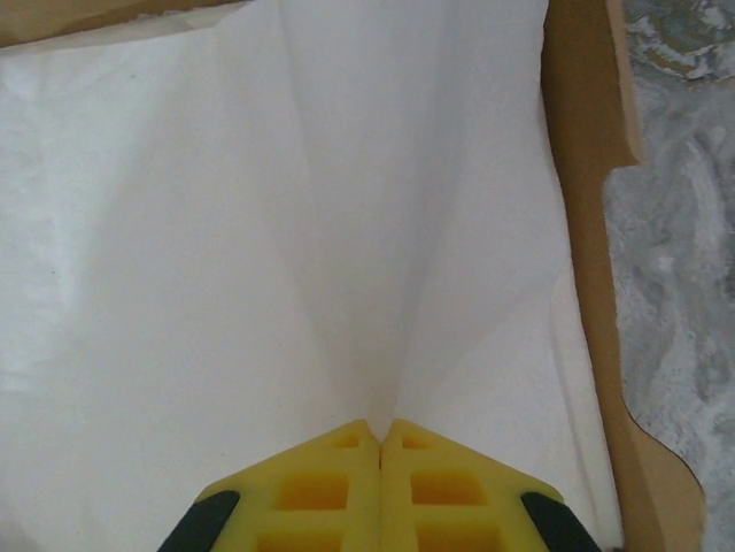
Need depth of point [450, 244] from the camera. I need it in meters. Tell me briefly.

Point [450, 244] sits about 0.143 m away.

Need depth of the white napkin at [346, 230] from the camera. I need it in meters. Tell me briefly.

The white napkin at [346, 230] sits about 0.143 m away.

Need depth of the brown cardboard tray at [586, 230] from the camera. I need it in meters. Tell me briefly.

The brown cardboard tray at [586, 230] sits about 0.141 m away.

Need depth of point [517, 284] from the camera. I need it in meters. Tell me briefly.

Point [517, 284] sits about 0.145 m away.

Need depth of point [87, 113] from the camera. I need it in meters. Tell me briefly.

Point [87, 113] sits about 0.125 m away.

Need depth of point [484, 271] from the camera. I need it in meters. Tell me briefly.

Point [484, 271] sits about 0.144 m away.

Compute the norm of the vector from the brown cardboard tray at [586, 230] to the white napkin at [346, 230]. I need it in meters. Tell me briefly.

My estimate is 0.075 m.

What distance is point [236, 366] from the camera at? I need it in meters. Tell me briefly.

Around 0.140 m.

